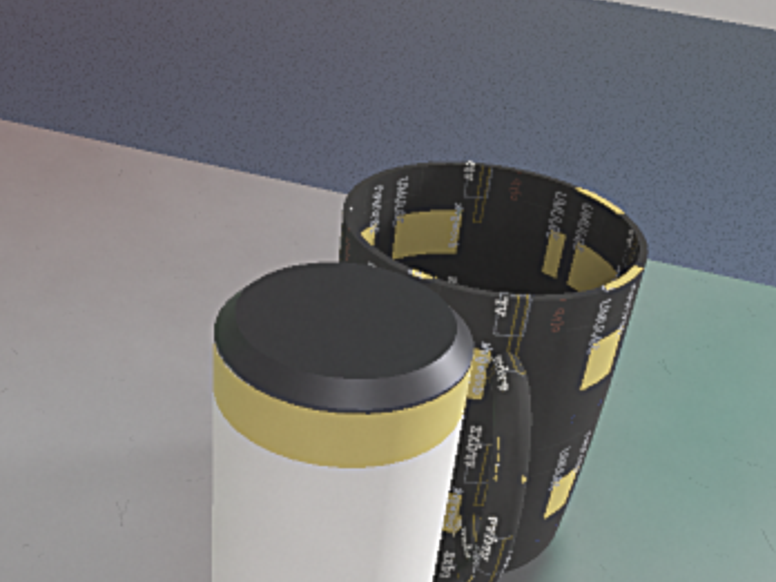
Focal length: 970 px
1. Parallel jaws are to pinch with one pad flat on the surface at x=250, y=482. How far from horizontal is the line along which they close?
0 deg
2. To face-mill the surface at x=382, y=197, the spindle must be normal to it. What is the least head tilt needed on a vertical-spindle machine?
90 deg
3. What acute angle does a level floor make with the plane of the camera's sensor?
61 deg
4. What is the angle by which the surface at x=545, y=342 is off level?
90 deg
